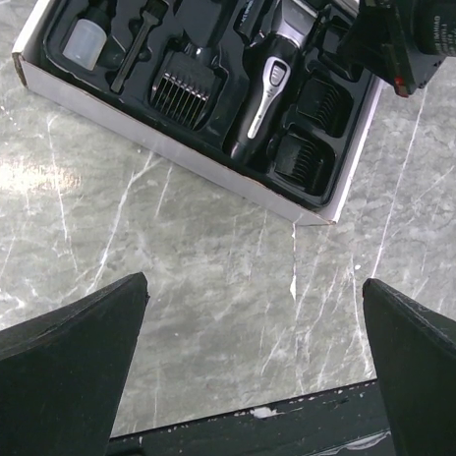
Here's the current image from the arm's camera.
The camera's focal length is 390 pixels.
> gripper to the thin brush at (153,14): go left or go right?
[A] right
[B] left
B
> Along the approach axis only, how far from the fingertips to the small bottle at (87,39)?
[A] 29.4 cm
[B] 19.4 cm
B
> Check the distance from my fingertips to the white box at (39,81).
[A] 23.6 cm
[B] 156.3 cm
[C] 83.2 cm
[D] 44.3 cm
A
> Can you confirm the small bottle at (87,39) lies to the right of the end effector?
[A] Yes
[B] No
B
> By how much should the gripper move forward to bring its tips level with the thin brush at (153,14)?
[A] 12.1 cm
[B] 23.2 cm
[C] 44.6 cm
B
